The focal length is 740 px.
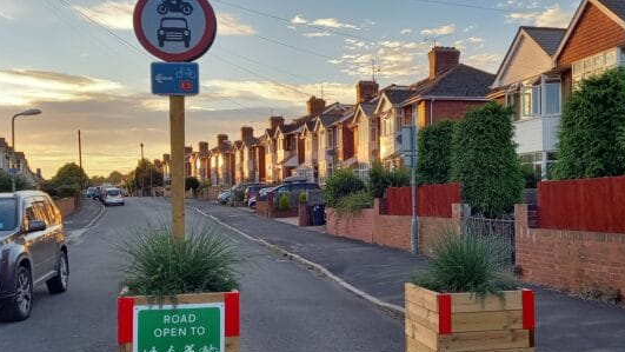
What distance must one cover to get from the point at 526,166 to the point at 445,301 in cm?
1822

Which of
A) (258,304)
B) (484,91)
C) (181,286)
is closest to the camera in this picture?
(181,286)

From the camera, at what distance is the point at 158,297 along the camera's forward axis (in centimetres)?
582

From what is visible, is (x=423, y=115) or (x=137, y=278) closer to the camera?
(x=137, y=278)

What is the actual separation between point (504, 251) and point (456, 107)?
33558 mm

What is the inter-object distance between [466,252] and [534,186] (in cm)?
1764

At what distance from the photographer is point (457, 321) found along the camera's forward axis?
597 cm

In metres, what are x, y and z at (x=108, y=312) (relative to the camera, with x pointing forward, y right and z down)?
(10.78, -2.93, 1.97)

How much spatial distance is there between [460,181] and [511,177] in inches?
45.9

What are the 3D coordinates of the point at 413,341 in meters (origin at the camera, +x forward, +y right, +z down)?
(6.56, 0.91, 1.49)

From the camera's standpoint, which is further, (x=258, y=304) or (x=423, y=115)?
(x=423, y=115)

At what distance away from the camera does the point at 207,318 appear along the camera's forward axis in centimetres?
583

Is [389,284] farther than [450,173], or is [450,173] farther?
[450,173]

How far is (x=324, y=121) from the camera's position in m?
62.1

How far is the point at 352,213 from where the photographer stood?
24.8 m

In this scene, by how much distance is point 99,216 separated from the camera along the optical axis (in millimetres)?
48164

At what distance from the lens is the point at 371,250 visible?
2002 cm

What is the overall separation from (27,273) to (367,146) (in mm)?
40667

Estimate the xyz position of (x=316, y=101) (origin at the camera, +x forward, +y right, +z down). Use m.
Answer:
(73.46, 0.38, -7.30)

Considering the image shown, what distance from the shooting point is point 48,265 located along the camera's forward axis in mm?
12028

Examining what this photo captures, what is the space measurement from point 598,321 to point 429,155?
1200 centimetres

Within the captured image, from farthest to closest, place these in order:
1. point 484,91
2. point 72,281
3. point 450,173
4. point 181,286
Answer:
point 484,91, point 450,173, point 72,281, point 181,286

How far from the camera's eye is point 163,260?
5938 millimetres
